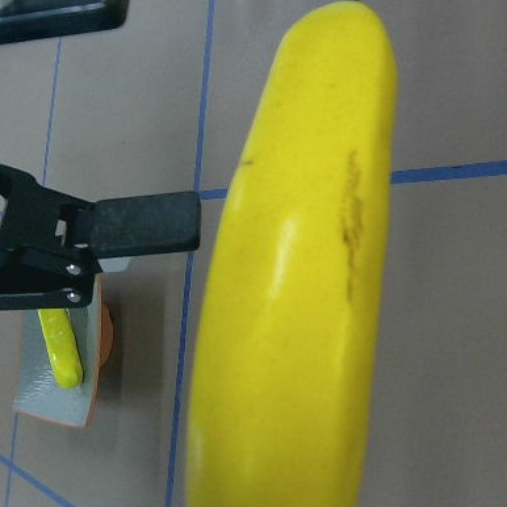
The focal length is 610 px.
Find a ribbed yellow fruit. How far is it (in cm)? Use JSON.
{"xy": [289, 317], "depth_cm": 11.8}
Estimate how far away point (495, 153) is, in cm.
42.3
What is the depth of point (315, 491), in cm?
11.4
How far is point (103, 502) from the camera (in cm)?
73.4
